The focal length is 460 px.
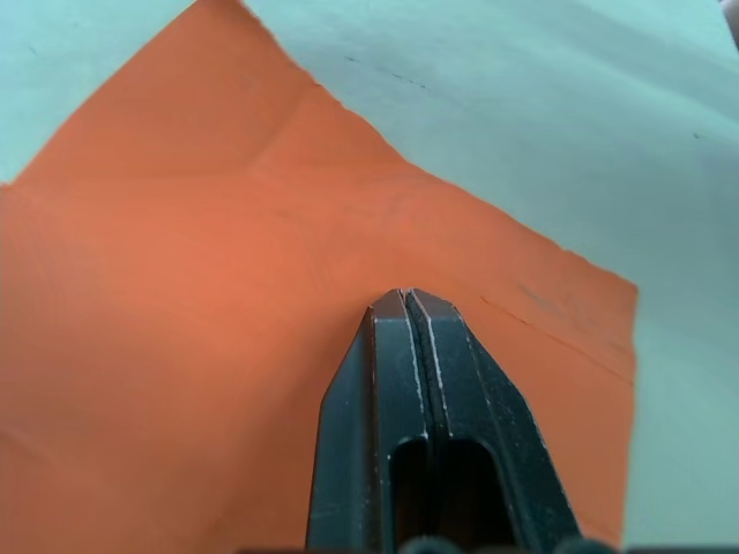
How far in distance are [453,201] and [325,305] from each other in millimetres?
52

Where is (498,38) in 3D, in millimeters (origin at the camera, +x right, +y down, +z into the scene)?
(57, -105, 200)

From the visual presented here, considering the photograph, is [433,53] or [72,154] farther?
[433,53]

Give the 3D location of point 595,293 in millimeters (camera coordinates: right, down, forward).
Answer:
(59, 5, 119)

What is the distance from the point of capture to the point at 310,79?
0.462ft

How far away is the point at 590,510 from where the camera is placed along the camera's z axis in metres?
0.08

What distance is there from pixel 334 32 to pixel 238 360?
0.12 meters

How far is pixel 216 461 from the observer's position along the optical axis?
7.8 cm

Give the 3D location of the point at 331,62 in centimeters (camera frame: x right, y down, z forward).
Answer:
(-1.2, -6.9, 14.7)

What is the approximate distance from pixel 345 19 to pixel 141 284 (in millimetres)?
129

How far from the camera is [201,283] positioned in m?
0.10

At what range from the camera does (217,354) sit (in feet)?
0.29

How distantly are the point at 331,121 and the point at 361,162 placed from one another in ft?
0.06

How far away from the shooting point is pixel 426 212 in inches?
4.85

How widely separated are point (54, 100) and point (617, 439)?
15.8cm

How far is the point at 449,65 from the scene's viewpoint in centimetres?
17.4

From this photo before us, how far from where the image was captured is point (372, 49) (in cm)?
16.1

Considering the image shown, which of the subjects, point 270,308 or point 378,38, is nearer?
point 270,308

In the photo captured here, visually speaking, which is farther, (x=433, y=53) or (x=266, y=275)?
(x=433, y=53)

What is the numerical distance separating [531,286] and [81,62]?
13.8 centimetres

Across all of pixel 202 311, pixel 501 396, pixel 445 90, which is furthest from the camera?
pixel 445 90

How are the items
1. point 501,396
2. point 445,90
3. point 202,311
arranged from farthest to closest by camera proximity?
point 445,90, point 202,311, point 501,396

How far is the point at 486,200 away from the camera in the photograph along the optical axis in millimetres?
135
